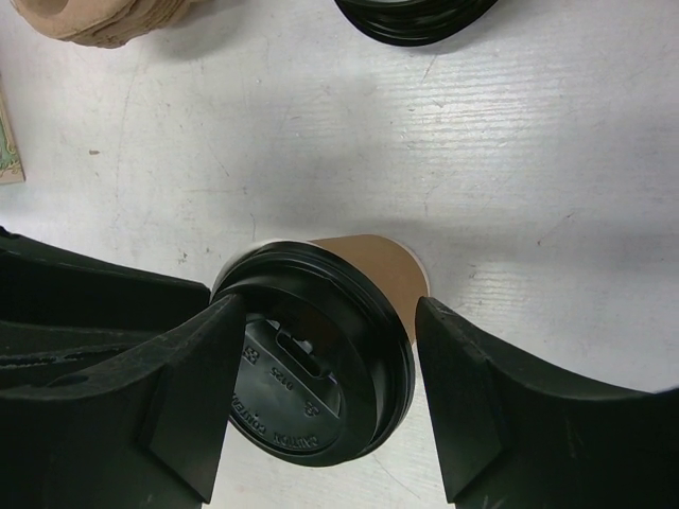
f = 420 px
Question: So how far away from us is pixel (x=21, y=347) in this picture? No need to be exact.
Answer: approx. 0.11 meters

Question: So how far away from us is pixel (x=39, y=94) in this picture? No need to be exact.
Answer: approx. 0.34 meters

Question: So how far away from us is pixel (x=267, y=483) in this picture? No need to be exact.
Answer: approx. 0.33 meters

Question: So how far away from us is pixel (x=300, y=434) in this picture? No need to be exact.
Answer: approx. 0.15 meters

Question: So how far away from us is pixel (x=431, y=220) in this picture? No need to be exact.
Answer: approx. 0.22 meters

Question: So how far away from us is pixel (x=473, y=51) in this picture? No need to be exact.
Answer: approx. 0.19 meters

